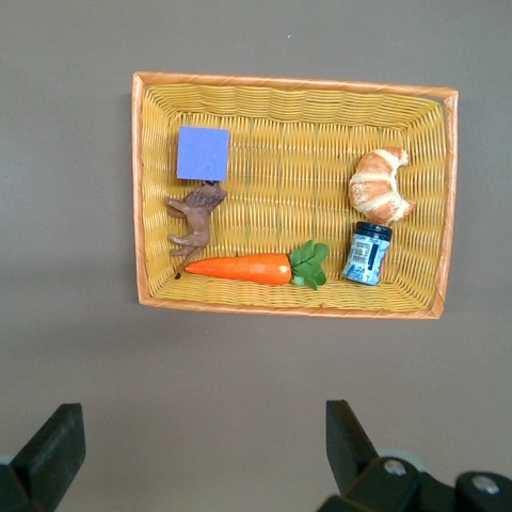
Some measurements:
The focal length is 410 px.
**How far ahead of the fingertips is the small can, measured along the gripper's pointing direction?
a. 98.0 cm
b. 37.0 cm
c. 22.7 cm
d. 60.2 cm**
b

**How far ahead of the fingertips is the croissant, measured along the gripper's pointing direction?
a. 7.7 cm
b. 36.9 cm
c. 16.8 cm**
b

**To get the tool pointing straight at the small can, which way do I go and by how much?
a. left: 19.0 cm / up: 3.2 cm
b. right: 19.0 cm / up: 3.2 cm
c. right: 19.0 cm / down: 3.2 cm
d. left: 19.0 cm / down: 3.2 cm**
b

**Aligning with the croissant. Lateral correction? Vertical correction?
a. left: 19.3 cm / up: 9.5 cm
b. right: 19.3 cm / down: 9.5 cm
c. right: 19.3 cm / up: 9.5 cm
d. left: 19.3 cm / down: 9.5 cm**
c

